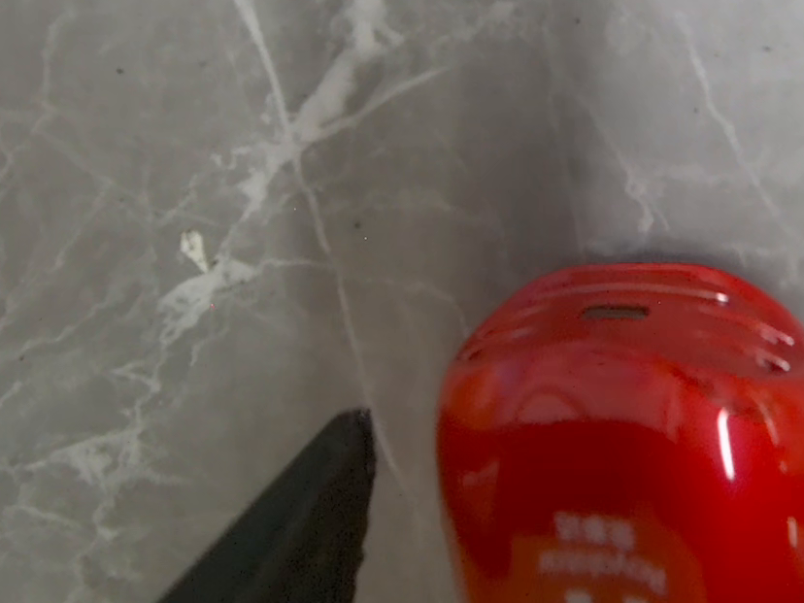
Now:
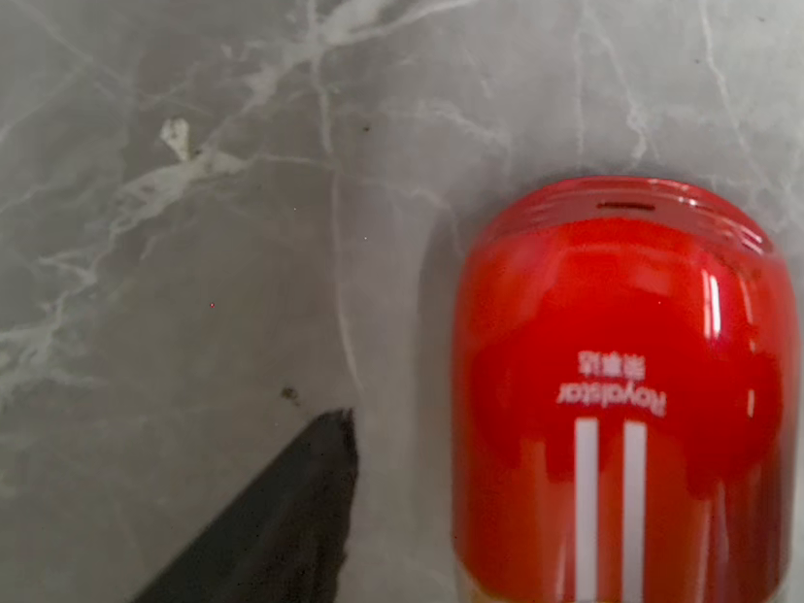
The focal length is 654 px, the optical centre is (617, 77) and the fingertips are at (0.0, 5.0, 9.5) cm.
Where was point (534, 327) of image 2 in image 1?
[503, 482]
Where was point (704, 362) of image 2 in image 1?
[709, 526]
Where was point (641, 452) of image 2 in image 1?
out of view
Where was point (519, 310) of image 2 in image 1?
[488, 458]
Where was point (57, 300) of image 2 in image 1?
[135, 407]
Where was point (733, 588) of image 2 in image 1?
out of view
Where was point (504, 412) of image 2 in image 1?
[488, 575]
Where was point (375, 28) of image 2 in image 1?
[344, 119]
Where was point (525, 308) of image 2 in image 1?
[493, 457]
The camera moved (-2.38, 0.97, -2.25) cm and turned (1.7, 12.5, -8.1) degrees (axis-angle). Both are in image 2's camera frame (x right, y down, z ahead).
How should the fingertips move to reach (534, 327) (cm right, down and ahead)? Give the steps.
In image 1: (503, 482)
Lens distortion: small
Without the rotation = (503, 482) rotated by (-1.7, -12.5, 8.1) degrees = (279, 509)
Shift in x = 279 - 534 = -255 px
Pixels from centre = 279 - 617 = -338 px
Depth = (focal length · move right - pixels from centre · move ahead) / shift = (654 · (-2.38) - (-338) · (-2.25)) / (-255) = (-1556.52 - 760.5) / (-255) = -2317.02 / (-255) = 9.1 cm
Right of the camera ≈ -1.2 cm
Down from the camera ≈ 3.3 cm
Offset = (right, down, depth) - fingertips = (-1.2, 3.3, 9.1) - (0.0, 5.0, 9.5) = (-1.2, -1.7, -0.4) cm
Is that point where the fingertips would close? maybe
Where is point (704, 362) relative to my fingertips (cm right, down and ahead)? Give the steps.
In image 1: (709, 526)
Lens distortion: small
Without the rotation = (709, 526) rotated by (-1.7, -12.5, 8.1) degrees = (499, 555)
Shift in x = 499 - 704 = -205 px
Pixels from centre = 499 - 617 = -118 px
Depth = (focal length · move right - pixels from centre · move ahead) / shift = (654 · (-2.38) - (-118) · (-2.25)) / (-205) = (-1556.52 - 265.5) / (-205) = -1822.02 / (-205) = 8.9 cm
Right of the camera ≈ 1.2 cm
Down from the camera ≈ 3.6 cm
Offset = (right, down, depth) - fingertips = (1.2, 3.6, 8.9) - (0.0, 5.0, 9.5) = (1.2, -1.4, -0.6) cm
Is that point where the fingertips would close? maybe
